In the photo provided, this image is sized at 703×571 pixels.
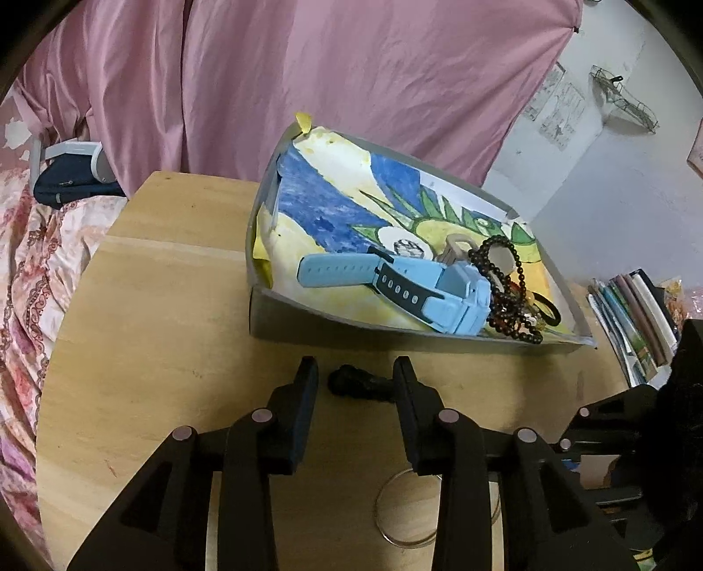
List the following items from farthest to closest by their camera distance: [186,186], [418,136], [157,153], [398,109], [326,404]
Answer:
[418,136] > [398,109] > [157,153] > [186,186] > [326,404]

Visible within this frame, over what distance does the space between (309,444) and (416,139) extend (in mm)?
764

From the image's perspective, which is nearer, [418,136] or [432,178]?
[432,178]

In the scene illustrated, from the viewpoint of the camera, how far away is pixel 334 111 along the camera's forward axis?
584 millimetres

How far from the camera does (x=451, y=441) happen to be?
0.224 ft

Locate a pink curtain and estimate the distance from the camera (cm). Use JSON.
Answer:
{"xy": [264, 88], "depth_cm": 50.5}

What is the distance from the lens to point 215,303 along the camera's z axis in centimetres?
13.1

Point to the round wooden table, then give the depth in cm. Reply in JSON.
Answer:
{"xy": [154, 308], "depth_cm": 11.4}

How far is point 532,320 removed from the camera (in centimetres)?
20.9

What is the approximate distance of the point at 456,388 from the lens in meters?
0.155

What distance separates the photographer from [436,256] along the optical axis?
232mm

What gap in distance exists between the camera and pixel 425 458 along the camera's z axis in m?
0.066

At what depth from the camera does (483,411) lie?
15.2cm

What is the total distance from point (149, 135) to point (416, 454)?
66.7cm

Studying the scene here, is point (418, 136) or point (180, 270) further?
point (418, 136)

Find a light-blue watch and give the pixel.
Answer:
[440, 290]

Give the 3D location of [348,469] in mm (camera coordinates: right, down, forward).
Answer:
(-2, 79, 105)

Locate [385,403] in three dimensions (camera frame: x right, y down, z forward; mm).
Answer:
(17, 56, 133)

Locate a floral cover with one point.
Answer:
(27, 264)

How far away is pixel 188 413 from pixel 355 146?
303 millimetres

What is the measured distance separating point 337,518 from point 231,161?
31.29 inches
